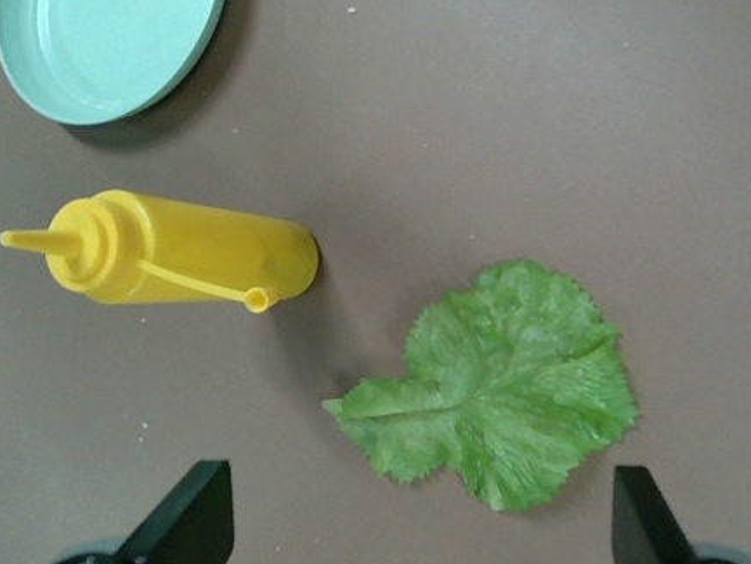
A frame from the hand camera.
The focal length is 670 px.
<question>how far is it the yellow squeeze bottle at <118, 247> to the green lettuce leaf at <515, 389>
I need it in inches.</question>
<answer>About 7.7in.</answer>
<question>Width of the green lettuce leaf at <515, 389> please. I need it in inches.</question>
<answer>About 5.5in.</answer>
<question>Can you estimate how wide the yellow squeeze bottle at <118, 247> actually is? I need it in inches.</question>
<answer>About 1.7in.</answer>
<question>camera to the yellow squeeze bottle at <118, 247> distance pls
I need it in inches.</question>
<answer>About 10.4in.</answer>
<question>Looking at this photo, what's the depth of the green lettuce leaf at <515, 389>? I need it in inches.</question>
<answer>About 13.5in.</answer>
